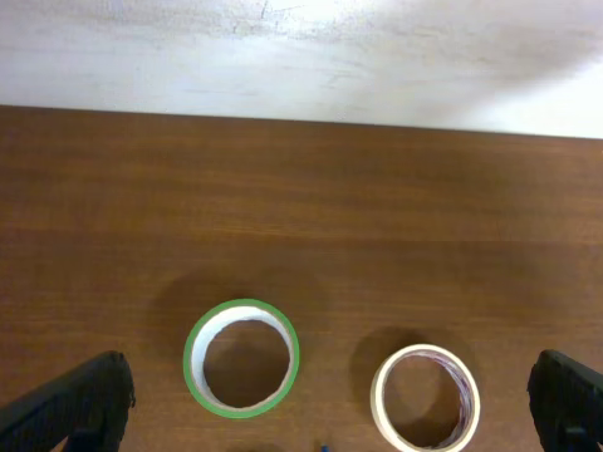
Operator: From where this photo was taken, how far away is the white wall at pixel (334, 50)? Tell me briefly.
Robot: In camera coordinates, the white wall at pixel (334, 50) has a depth of 15.5 in.
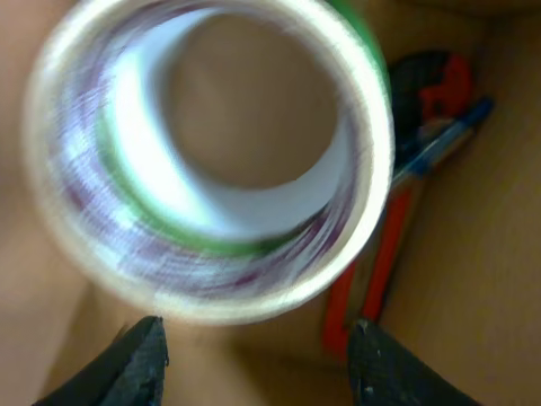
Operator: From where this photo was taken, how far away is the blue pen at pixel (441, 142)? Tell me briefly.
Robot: In camera coordinates, the blue pen at pixel (441, 142) has a depth of 5.8 in.
